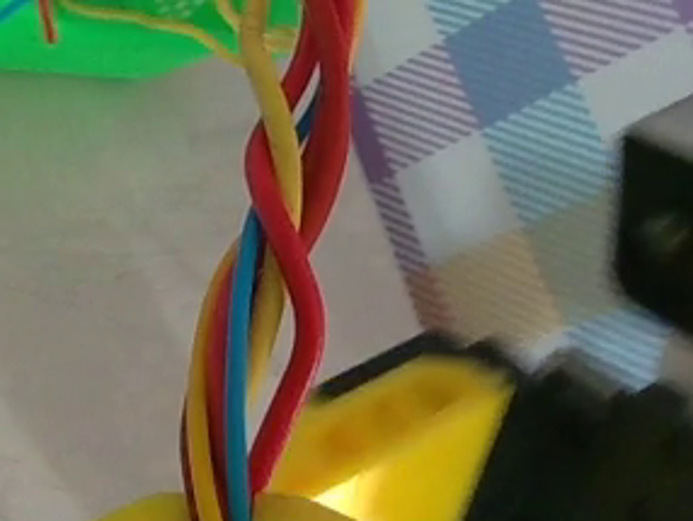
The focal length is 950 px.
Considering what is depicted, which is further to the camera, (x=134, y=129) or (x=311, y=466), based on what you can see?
(x=134, y=129)

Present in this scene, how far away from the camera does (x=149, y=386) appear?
48.6cm

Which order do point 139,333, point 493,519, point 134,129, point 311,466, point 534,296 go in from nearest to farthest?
1. point 311,466
2. point 493,519
3. point 139,333
4. point 134,129
5. point 534,296

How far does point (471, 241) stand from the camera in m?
0.82

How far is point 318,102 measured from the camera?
9.9 centimetres

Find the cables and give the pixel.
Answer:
(270, 216)

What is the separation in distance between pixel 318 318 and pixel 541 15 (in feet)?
2.45

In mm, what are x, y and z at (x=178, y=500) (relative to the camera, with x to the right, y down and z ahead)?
(-16, 22, 90)

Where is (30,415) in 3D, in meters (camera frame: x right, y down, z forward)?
(-0.141, 0.069, 0.416)

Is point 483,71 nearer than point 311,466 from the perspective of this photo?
No

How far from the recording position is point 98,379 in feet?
1.50

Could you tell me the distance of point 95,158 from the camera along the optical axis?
516 mm

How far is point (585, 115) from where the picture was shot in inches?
30.55

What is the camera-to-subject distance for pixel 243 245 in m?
0.09

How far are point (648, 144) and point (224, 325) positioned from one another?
0.11 metres

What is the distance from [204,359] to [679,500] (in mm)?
133

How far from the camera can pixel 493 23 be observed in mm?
811

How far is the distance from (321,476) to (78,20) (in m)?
0.28
